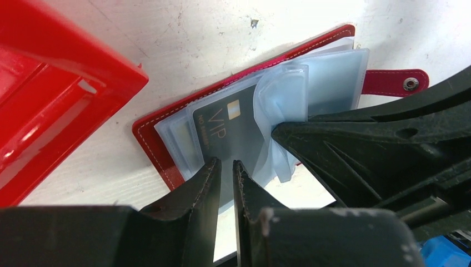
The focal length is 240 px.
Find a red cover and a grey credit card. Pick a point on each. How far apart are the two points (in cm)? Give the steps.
Red cover: pixel (383, 80), depth: about 18.7 cm
Grey credit card: pixel (229, 134), depth: about 16.1 cm
Gap across the image: about 12.7 cm
Depth gap = 18.7 - 16.1 = 2.6 cm
Distance = sqrt(gap across the image^2 + depth gap^2) = sqrt(12.7^2 + 2.6^2) = 13.0 cm
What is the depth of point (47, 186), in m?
0.131
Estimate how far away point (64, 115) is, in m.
0.079
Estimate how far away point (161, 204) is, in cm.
7.7
